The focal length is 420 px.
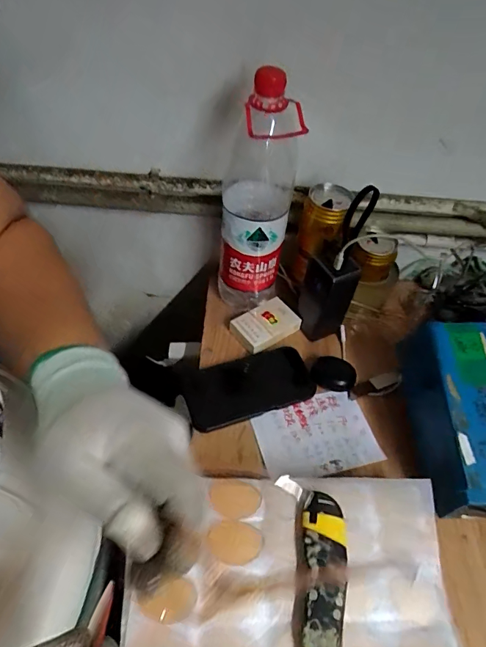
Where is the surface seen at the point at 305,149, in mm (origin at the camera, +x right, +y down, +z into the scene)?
(100, -282, 683)

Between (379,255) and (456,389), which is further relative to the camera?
(379,255)

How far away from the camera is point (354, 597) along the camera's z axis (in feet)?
1.221

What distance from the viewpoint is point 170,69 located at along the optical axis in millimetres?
576

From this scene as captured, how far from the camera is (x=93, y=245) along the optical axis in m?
0.689

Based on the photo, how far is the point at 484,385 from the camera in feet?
1.480

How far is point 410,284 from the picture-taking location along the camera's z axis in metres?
0.725

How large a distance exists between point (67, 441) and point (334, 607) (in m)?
0.271

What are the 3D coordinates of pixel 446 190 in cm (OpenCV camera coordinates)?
(34.3, -22.4, 71.2)

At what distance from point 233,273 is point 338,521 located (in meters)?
0.339

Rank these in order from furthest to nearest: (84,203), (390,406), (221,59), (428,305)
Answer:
1. (428,305)
2. (84,203)
3. (390,406)
4. (221,59)

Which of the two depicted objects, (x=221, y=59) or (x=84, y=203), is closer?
(x=221, y=59)

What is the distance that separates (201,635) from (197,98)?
594 millimetres

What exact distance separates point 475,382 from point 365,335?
216 mm

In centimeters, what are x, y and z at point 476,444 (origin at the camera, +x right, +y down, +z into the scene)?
(23.2, 12.0, 42.2)

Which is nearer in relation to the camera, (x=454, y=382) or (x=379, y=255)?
(x=454, y=382)

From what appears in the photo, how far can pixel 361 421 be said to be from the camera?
54.7cm

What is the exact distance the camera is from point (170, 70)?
0.576 m

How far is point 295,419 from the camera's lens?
538 mm

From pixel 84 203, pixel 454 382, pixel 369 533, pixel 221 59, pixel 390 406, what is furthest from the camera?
pixel 84 203

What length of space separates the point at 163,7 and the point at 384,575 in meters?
0.677

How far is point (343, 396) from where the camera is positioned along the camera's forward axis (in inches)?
22.18

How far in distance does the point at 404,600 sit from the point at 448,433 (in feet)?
0.541
